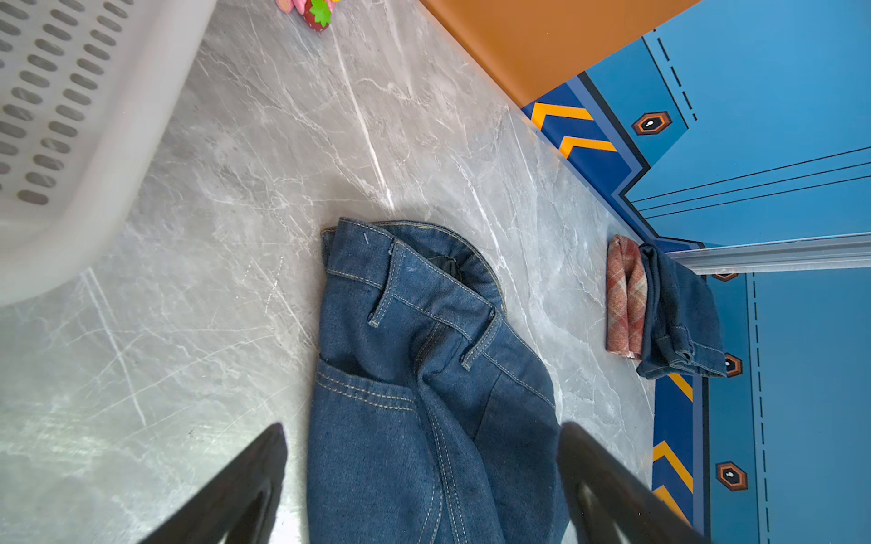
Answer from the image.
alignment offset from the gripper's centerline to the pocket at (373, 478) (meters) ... left: 0.036 / down: 0.143
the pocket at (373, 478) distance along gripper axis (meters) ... 0.074
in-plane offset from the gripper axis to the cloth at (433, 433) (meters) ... right: 0.009 / down: 0.126
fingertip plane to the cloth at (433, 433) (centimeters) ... 9.5
